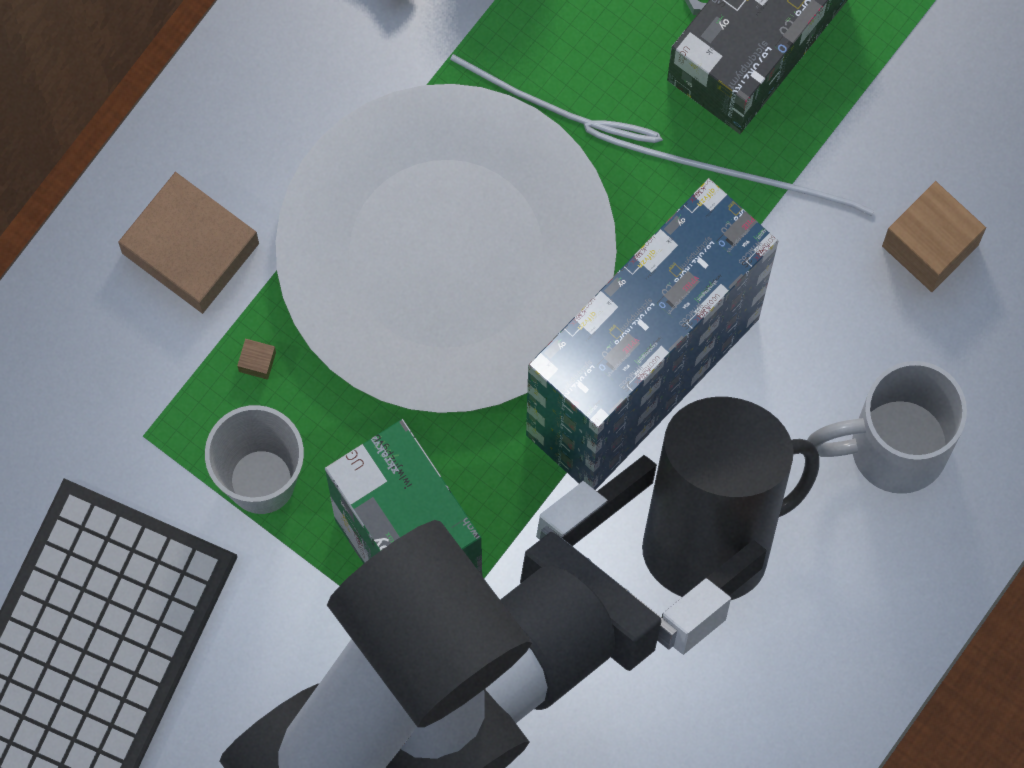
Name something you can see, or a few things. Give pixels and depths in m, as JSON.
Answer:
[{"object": "mug", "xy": [720, 490], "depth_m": 2.630}, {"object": "box", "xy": [649, 336], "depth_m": 2.598}]

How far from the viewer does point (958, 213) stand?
9.129 feet

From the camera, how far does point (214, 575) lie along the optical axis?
2.756 m

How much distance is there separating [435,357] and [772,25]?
32.4 cm

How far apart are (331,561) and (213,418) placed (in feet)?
0.424

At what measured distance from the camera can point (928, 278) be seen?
2798 mm

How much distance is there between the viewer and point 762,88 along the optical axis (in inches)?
109.92

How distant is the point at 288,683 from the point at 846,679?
0.378 metres

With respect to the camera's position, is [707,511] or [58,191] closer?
[707,511]

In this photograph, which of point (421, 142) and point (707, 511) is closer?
point (707, 511)

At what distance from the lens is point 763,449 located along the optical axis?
2.656 meters

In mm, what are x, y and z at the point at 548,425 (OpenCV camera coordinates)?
(24, 28, 2703)

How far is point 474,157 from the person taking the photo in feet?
9.297

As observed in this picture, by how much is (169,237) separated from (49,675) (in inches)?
12.25

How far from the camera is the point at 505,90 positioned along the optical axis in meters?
2.851

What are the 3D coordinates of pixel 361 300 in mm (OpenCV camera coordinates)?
(-104, -58, 2811)

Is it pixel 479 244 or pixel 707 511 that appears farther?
pixel 479 244

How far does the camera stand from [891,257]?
2824mm
